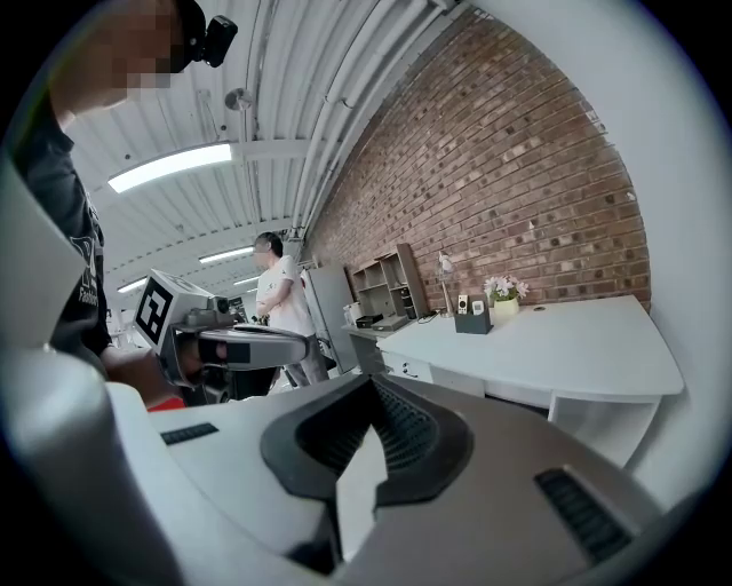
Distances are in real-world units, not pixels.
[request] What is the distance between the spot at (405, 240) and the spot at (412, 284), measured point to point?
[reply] ~0.37 metres.
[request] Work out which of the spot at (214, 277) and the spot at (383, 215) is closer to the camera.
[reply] The spot at (383, 215).
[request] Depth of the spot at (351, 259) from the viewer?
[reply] ~2.30 metres.
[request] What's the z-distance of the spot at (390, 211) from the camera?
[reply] ~1.43 metres.
